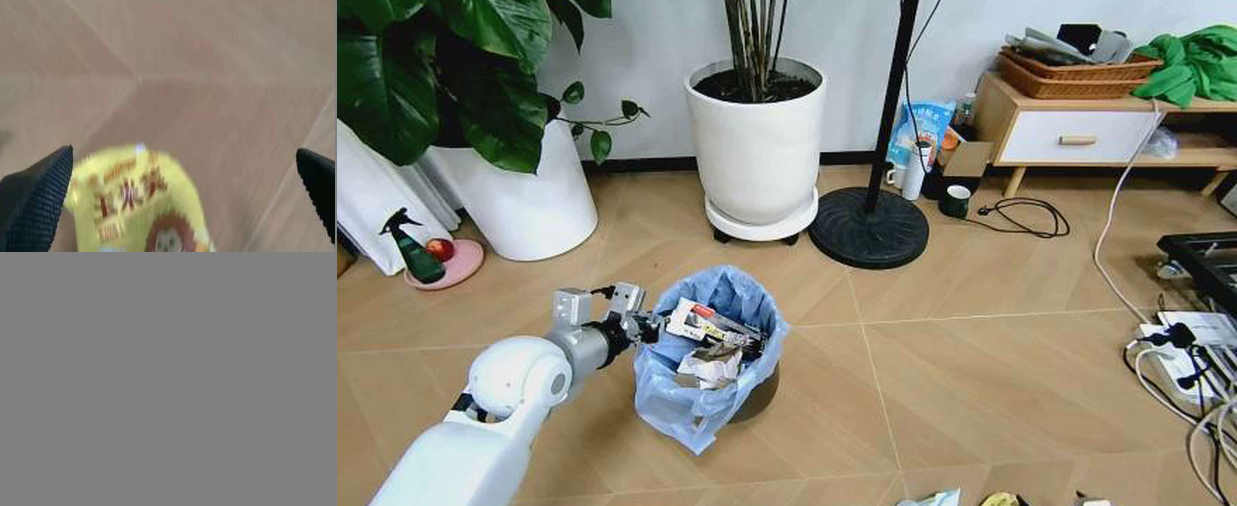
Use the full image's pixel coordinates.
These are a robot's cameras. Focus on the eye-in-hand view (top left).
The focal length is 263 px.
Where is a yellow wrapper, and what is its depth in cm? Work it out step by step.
Location: (147, 246)
Opposite edges: (77, 249), (206, 224)
Span in the image = √((206 − 77)² + (249 − 224)²) = 131 px
True span ≈ 10.0 cm
Distance from the camera = focal length × true span ÷ span in the image = 263 × 10.0 ÷ 131 = 20.1 cm
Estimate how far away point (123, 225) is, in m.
0.189
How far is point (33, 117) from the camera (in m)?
0.234
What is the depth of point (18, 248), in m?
0.076
